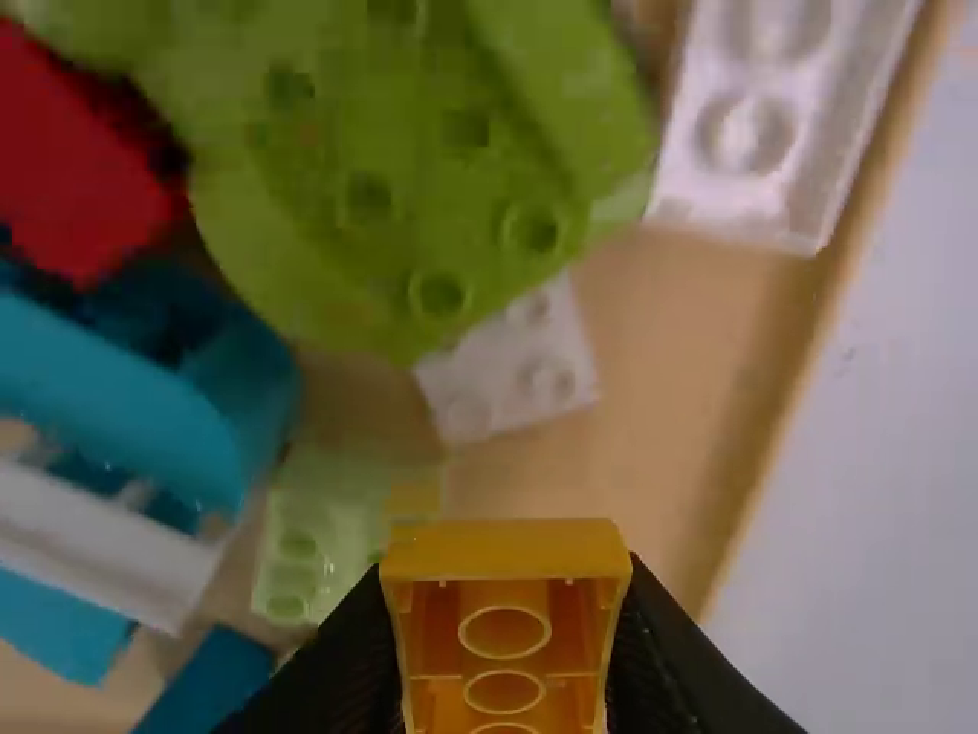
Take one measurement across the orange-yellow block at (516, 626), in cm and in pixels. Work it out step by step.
Actual span ≈ 2.8 cm
Edge pixels: (395, 626), (615, 626)
Span in pixels = 615 - 395 = 220 px
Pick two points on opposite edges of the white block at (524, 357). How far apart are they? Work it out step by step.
Actual span ≈ 3.2 cm
Edge pixels: (425, 394), (584, 336)
Span in pixels = √((584 - 425)² + (394 - 336)²) = 169 px
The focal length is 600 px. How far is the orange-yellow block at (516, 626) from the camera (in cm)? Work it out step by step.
Depth = focal length × actual span / span in pixels = 600 × 2.8 / 220 = 7.6 cm
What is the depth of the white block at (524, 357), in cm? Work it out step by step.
Depth = focal length × actual span / span in pixels = 600 × 3.2 / 169 = 11.4 cm
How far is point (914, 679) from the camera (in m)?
0.17
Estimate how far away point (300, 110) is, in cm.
7.8
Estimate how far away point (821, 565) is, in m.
0.15
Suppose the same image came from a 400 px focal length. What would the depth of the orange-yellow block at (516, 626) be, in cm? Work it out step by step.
Depth = focal length × actual span / span in pixels = 400 × 2.8 / 220 = 5.1 cm
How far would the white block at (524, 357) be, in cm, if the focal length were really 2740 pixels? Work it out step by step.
Depth = focal length × actual span / span in pixels = 2740 × 3.2 / 169 = 51.9 cm
